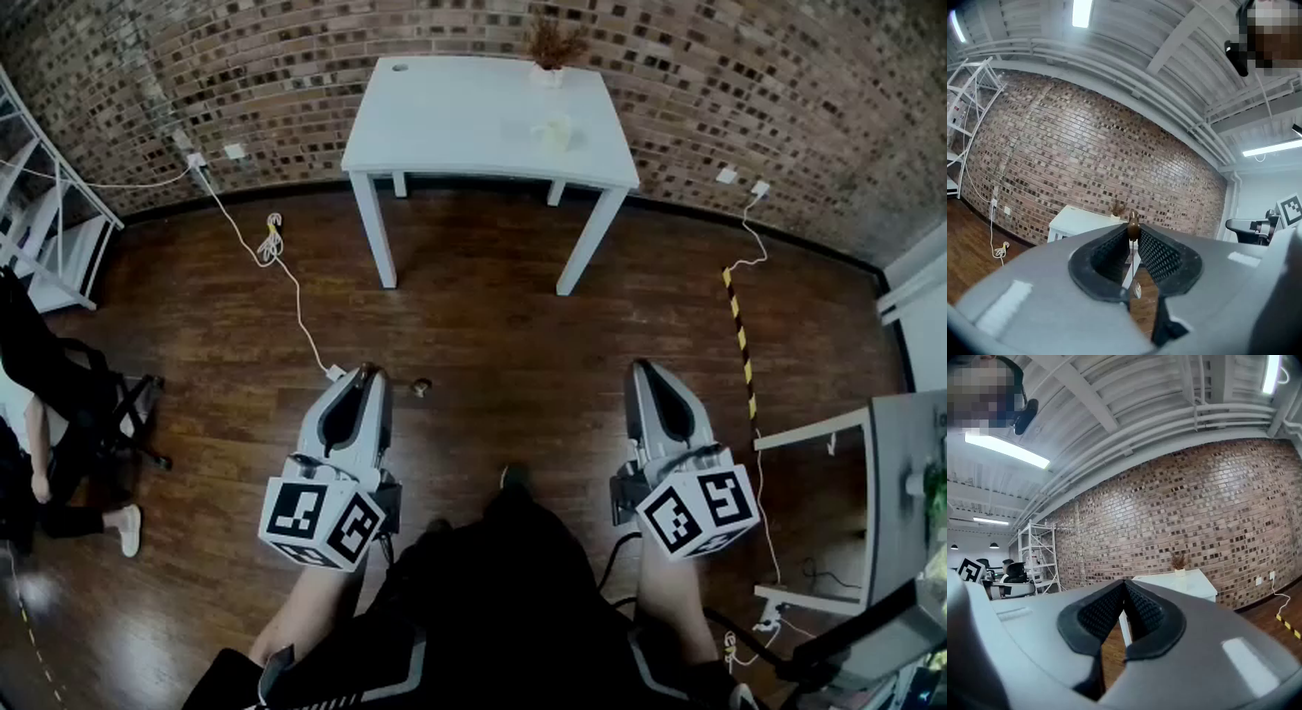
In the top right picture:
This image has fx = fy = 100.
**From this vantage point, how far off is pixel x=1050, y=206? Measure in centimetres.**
108.8cm.

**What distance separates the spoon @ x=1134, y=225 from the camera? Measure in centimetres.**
10.0cm.

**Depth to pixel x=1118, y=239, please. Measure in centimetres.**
8.7cm.

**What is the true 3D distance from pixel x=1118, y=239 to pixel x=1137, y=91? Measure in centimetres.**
175.8cm.

